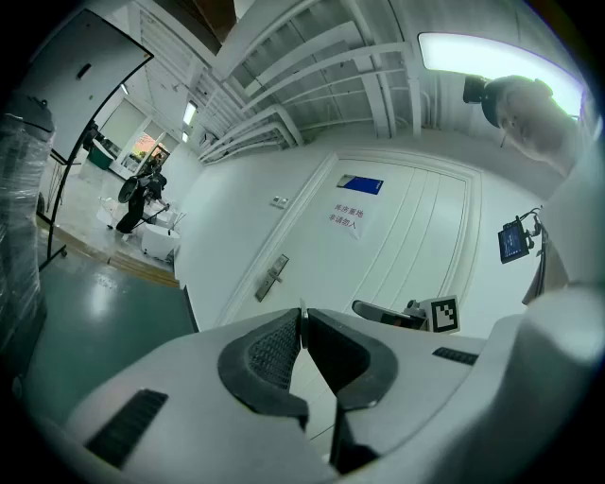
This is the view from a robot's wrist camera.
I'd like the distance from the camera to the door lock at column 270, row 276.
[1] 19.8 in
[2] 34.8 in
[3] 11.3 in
2

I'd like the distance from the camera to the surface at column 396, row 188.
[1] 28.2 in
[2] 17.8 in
1

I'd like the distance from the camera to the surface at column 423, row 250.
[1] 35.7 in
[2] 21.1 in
2

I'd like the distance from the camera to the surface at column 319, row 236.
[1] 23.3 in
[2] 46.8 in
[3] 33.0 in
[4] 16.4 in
3

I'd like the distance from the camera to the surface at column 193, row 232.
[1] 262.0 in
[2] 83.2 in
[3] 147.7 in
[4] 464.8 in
2

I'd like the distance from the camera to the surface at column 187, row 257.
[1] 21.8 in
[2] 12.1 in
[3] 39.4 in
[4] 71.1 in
4

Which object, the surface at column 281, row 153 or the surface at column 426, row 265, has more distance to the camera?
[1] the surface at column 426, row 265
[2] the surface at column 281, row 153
2

